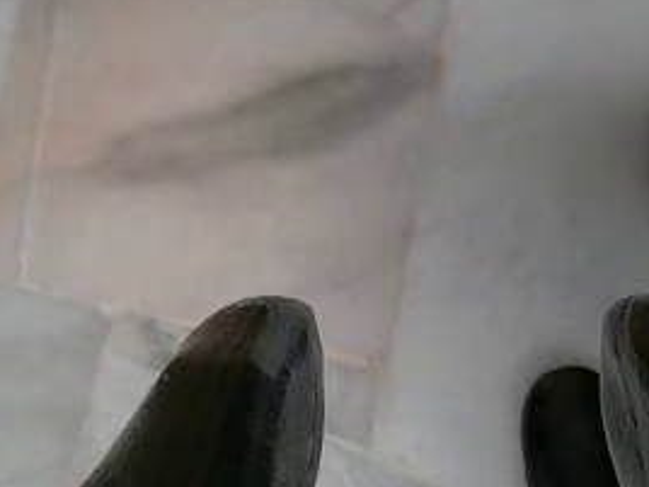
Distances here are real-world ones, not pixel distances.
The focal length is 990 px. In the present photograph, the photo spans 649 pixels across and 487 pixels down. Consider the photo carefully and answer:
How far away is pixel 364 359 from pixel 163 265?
0.509 ft

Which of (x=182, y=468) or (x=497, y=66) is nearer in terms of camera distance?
(x=182, y=468)

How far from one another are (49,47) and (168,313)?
217 millimetres

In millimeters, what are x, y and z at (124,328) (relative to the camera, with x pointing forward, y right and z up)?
(688, -137, -58)

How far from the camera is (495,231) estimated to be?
2.151 feet

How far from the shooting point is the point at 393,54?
2.256ft

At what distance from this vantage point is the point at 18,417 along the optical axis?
0.691m

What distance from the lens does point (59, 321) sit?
0.697m

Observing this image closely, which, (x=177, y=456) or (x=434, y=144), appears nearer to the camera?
(x=177, y=456)

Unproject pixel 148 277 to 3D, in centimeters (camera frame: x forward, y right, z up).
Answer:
(69.0, -12.1, -2.4)

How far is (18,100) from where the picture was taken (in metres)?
0.728

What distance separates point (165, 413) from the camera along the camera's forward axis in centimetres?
7.3

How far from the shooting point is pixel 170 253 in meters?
0.690

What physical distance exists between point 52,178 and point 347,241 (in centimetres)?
21.8

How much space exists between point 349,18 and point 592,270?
244mm

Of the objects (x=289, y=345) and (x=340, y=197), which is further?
(x=340, y=197)

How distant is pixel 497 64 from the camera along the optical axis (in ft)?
2.214

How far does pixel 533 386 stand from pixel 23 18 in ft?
1.485

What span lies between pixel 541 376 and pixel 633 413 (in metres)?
0.560

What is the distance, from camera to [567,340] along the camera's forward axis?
0.636 m

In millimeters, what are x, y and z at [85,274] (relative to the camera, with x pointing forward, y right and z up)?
(699, -166, -22)
